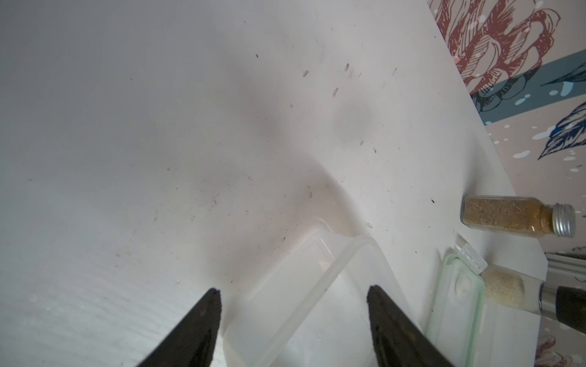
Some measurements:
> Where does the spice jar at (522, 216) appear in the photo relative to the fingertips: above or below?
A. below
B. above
B. above
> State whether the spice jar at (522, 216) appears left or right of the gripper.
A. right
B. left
A. right
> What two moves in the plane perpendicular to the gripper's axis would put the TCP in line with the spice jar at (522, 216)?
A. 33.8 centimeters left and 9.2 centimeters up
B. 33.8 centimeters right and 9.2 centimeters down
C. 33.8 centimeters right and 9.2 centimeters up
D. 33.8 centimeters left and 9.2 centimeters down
B. 33.8 centimeters right and 9.2 centimeters down
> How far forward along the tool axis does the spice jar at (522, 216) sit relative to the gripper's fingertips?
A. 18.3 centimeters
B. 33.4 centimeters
A. 18.3 centimeters
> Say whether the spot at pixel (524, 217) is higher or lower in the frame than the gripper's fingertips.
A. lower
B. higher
B. higher
